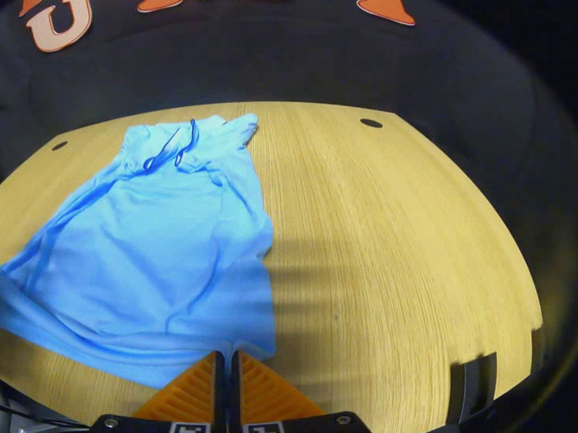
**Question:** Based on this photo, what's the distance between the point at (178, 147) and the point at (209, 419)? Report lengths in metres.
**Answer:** 0.381m

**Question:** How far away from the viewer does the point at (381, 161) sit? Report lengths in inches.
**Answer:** 14.6in

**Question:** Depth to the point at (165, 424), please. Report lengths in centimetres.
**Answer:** 4.8cm

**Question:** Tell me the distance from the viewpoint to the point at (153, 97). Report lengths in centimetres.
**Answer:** 55.0cm

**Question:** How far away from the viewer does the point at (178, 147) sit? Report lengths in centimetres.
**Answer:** 34.7cm

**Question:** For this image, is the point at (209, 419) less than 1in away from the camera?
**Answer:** no

